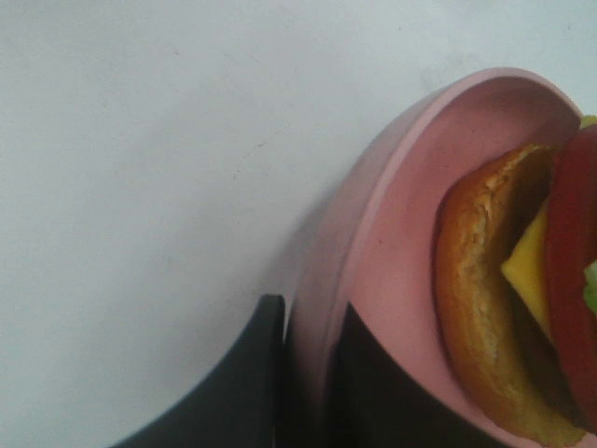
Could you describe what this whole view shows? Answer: A pink plate is seen up close against a pale, plain surface. Several items that look like toy food sit on the plate, including a brown bun-like piece and something red, with bits of yellow and green. Dark gripper tips are at the bottom, by the edge of the plate.
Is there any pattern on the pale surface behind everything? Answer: No bold pattern, it looks mostly plain and pale grey.
Find the distance between the point at (512,300) and the camera. In centimeters, please. Leave out the unit. Answer: 13.8
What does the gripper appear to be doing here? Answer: Gripping or lifting a plate by its rim.
What depth would a depth sensor at the camera report for the pink plate at (392,214)? In centimeters, please. Leave out the unit. Answer: 14.6
